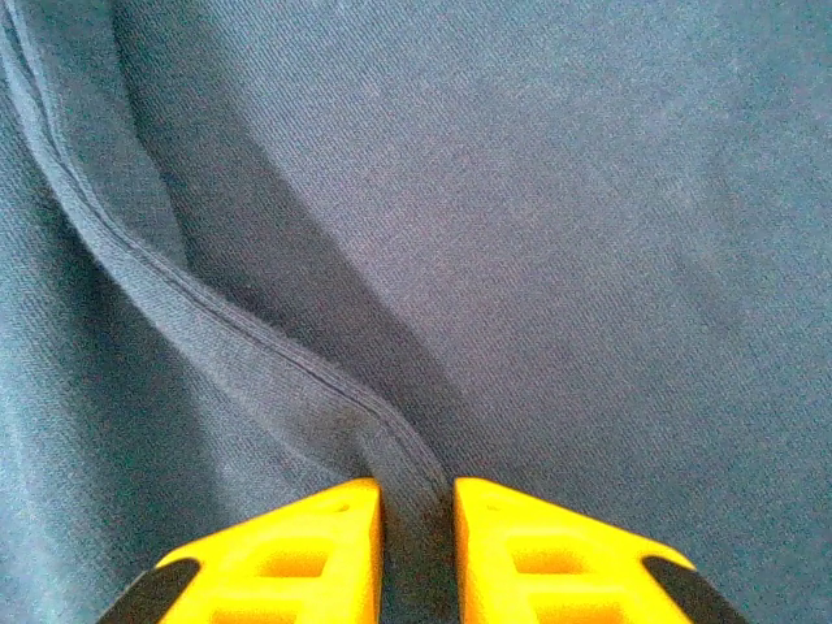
Check whether the stitched hem ridge at (259, 364) sits less than 0.07 metres away from the jaw tips.
Answer: yes
